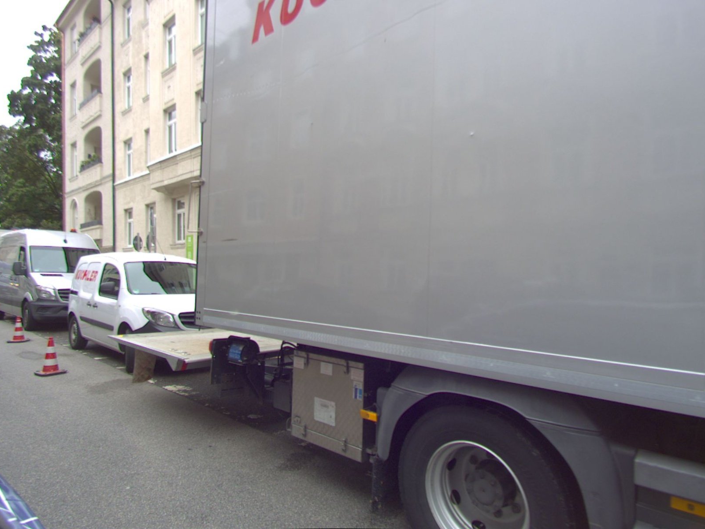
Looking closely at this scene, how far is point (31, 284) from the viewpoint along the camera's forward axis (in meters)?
10.2

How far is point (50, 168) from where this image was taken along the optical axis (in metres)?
44.3

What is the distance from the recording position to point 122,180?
920 inches

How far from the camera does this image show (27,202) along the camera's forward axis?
39011 mm

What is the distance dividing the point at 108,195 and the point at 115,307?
21445 mm

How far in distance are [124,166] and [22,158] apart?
24.9m

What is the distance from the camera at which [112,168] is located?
24.3m

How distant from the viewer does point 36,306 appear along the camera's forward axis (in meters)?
10.0

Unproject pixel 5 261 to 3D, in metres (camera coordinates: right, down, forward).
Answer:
(-9.98, -0.09, 12.40)

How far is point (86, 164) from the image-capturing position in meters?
26.7

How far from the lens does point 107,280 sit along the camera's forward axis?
23.5 feet

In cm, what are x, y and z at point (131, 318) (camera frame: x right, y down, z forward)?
(-307, 74, 606)

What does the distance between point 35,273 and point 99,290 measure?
5.61 m

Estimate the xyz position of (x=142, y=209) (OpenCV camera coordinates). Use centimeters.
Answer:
(-1033, -263, 2146)

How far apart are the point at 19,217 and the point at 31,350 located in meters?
38.5

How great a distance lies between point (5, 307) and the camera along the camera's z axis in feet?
38.0
